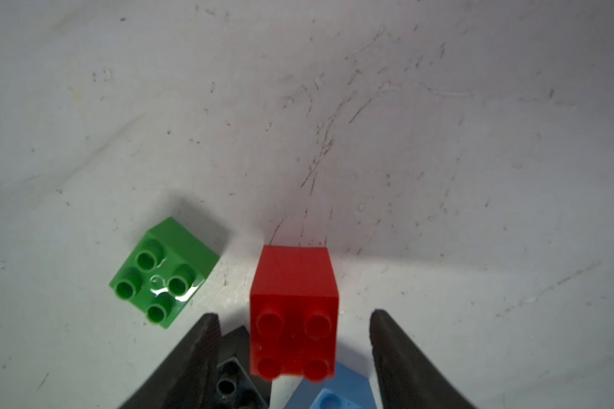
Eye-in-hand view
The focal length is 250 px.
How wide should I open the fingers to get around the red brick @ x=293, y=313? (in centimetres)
3.1

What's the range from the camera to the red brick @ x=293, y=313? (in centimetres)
8.7

